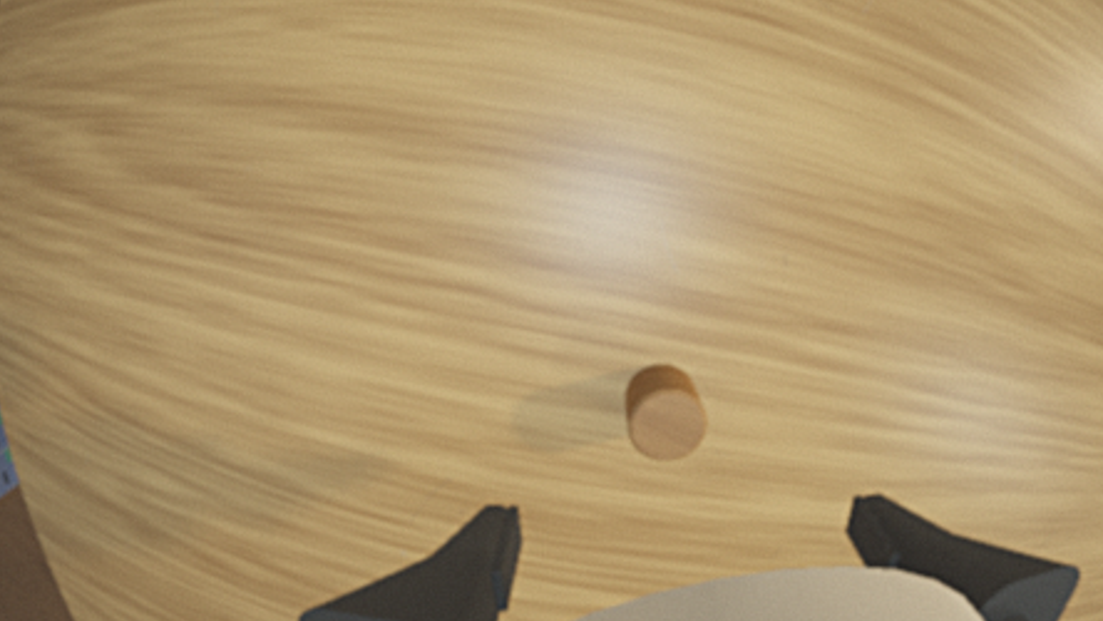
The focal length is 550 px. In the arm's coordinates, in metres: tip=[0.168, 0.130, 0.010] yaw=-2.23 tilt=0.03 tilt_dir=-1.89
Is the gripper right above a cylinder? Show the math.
Cylinder: pixel (664, 413)
Going straight down, the gripper lands at: (662, 407)
Error right in the picture ~ 0.001 m
Error up in the picture ~ -0.002 m
Picture right, in the arm's axes = (cos(yaw), sin(yaw)) = (cos(-2.23), sin(-2.23)) = (-0.612, -0.790)
Picture up, in the arm's axes = (-sin(yaw), cos(yaw)) = (0.790, -0.612)
Move = error right * picture right + error up * picture up = 0.001 * (-0.612, -0.790) + (-0.002) * (0.790, -0.612) = (-0.002, 0.000) m
Target = tip + move = (0.168, 0.130) + (-0.002, 0.000) = (0.166, 0.130) m
Distance to move = sqrt((-0.002)**2 + 0.000**2) = 0.002 m
Lined up (within 0.02 m)? 0.002 < 0.02, so yes
